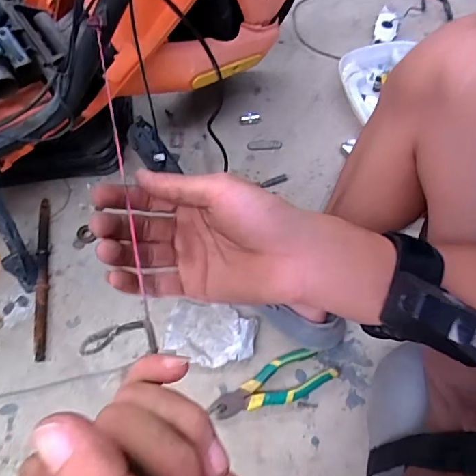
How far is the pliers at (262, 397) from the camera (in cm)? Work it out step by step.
Edges: (208, 409), (317, 354)
Actual span parallel to the image plane: about 17.3 cm
Span in pixels = sqrt((317 - 208)^2 + (409 - 354)^2) = 122 px
Focal length: about 420 px
Distance = focal length * actual span / span in pixels = 420 * 17.3 / 122 = 59.6 cm
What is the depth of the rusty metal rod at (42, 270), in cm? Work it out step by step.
Edges: (45, 198), (39, 362)
Actual span parallel to the image plane: about 26.7 cm
Span in pixels = sqrt((45 - 39)^2 + (362 - 198)^2) = 164 px
Distance = focal length * actual span / span in pixels = 420 * 26.7 / 164 = 68.4 cm
